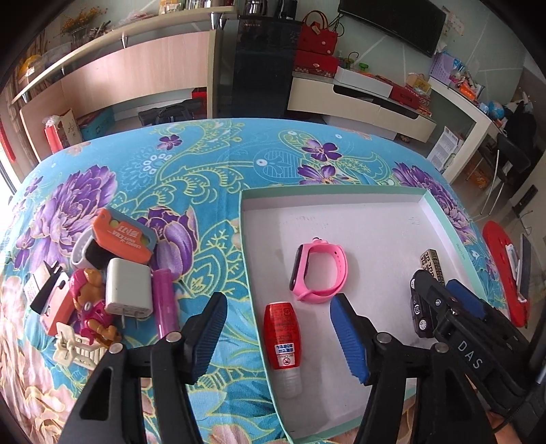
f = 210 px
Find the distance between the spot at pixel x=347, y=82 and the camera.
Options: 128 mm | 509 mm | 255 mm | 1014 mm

1014 mm

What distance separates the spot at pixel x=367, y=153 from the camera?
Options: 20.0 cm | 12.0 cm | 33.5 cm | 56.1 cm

33.5 cm

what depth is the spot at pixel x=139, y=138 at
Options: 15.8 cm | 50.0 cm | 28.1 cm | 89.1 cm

28.1 cm

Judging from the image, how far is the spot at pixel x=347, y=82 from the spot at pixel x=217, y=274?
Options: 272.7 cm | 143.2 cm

143.2 cm

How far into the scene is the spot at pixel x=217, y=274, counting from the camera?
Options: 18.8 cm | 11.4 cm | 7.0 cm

18.8 cm

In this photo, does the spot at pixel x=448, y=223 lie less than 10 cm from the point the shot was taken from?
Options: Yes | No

No

